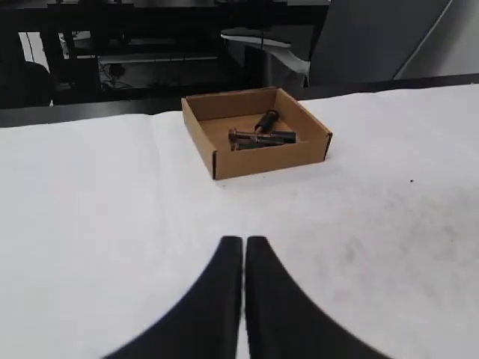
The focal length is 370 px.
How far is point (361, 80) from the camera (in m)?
1.06
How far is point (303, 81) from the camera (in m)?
1.64
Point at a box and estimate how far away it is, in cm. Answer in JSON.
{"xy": [213, 114], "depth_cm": 54.4}
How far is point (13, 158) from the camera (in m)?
0.44
